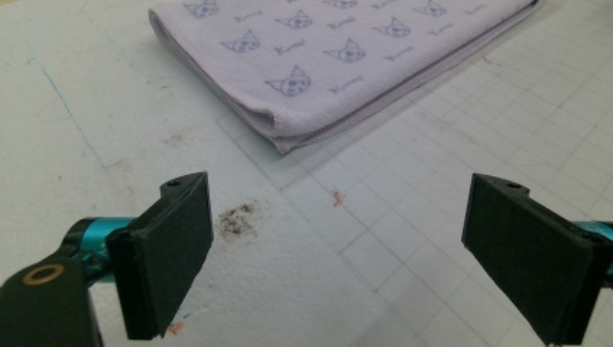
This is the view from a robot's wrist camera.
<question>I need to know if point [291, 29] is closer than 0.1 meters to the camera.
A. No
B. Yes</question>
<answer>A. No</answer>
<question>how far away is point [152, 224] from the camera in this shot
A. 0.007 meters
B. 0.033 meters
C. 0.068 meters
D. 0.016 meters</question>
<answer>C. 0.068 meters</answer>
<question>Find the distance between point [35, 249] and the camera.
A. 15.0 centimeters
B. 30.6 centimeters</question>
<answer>A. 15.0 centimeters</answer>
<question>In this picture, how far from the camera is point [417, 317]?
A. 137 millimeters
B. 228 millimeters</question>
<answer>A. 137 millimeters</answer>
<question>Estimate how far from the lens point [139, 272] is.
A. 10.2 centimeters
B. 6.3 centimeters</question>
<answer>B. 6.3 centimeters</answer>
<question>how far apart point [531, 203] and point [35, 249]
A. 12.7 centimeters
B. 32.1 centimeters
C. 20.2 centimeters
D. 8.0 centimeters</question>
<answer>C. 20.2 centimeters</answer>
